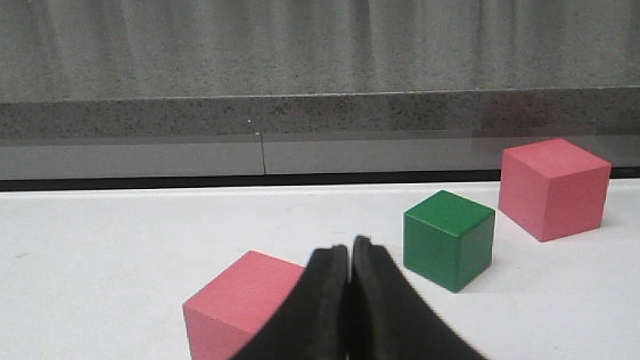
### Someone told to hand over the left one of the pink cube near x=554, y=187 and the green cube near x=446, y=229, as seen in this photo, gives the pink cube near x=554, y=187. Was that wrong?
yes

### If the pink cube near x=554, y=187 drifted to the left in the image, would it gain clearance from the green cube near x=446, y=229?
no

